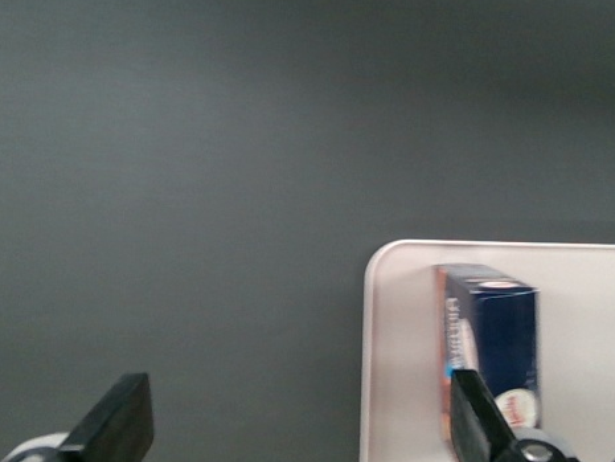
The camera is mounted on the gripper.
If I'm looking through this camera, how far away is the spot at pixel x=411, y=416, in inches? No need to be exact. Roughly 18 in.
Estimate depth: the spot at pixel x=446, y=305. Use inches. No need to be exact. The camera is 16 in from the spot at pixel x=446, y=305.
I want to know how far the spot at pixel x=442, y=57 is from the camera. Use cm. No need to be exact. It's about 45 cm away.
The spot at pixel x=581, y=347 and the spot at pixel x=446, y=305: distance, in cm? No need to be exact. Best guess: 15 cm.
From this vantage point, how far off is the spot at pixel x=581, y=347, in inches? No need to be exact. It's about 18 in away.
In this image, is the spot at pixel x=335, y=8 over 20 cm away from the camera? Yes
